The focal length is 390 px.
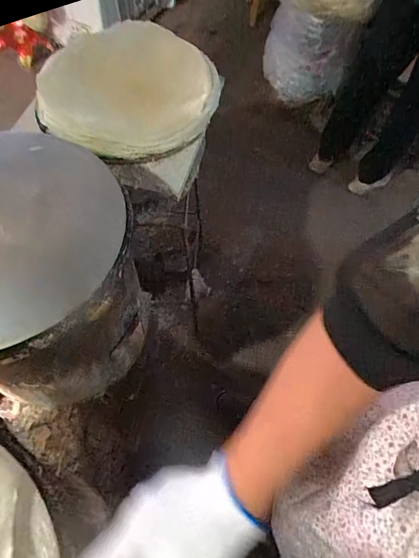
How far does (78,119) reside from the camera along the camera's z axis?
2.575 ft

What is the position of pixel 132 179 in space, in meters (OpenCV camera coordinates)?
(-0.159, -0.205, 0.811)

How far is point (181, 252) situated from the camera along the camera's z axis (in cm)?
154.3

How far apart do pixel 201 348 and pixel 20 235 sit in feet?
3.266

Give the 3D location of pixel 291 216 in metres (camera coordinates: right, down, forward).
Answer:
(0.307, -0.236, 1.471)

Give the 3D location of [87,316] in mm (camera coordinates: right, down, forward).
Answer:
(-160, 49, 516)

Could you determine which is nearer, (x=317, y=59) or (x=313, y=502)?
(x=313, y=502)

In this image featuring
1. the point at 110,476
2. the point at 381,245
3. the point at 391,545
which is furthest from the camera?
the point at 110,476

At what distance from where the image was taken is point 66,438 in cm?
79.7

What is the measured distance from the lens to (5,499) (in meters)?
0.380

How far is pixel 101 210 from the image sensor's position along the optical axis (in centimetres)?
57.7

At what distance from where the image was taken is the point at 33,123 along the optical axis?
892 millimetres

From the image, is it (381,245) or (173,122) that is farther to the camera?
(173,122)

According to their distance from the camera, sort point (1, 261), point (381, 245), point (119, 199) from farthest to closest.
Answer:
point (119, 199)
point (1, 261)
point (381, 245)

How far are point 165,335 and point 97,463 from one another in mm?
547

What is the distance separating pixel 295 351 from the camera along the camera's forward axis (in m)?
0.328

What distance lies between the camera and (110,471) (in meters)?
0.966

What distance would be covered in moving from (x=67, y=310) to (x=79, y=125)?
1.527 feet

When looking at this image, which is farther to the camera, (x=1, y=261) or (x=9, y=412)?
(x=9, y=412)

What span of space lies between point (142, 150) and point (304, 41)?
147.7cm

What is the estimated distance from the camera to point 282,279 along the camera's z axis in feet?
5.593

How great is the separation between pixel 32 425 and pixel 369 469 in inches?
25.47

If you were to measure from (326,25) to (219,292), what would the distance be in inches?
53.79
